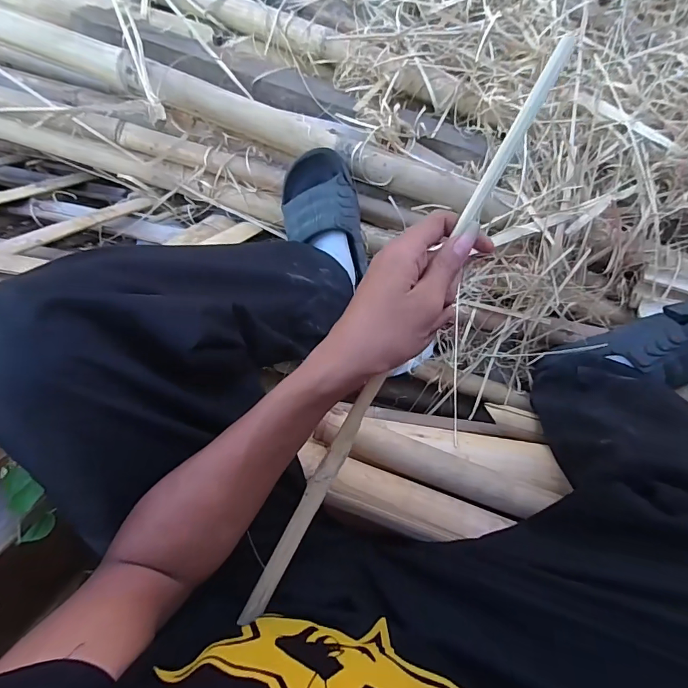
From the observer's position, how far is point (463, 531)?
448mm

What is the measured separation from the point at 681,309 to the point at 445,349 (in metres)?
0.31

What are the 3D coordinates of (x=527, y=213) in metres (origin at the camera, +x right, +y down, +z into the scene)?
(0.262, -0.186, 0.608)

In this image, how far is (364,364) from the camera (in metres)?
0.27

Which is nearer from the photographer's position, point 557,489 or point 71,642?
point 71,642

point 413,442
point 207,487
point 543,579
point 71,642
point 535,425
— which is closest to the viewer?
point 71,642

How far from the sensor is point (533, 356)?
65.8 centimetres

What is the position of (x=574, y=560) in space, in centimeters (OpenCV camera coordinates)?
(19.6, 18.4, 36.0)

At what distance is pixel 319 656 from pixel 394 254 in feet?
0.86

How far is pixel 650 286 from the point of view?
609 millimetres

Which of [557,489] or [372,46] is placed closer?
[557,489]

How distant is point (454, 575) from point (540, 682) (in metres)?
0.10

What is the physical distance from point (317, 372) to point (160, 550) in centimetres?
16.2

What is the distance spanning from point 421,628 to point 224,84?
0.81 meters

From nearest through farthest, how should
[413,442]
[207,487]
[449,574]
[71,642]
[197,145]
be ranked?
1. [71,642]
2. [207,487]
3. [449,574]
4. [413,442]
5. [197,145]

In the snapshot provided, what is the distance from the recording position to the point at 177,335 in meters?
0.29

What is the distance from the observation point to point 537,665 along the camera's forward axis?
32.3 cm

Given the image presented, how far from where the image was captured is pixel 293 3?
724mm

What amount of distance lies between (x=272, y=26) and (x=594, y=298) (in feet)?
2.25

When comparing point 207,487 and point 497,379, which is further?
point 497,379

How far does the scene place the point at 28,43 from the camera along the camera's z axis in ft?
2.10

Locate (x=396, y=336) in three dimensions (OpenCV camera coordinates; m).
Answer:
(0.033, -0.005, 0.268)

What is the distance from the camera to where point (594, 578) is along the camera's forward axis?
1.121 feet
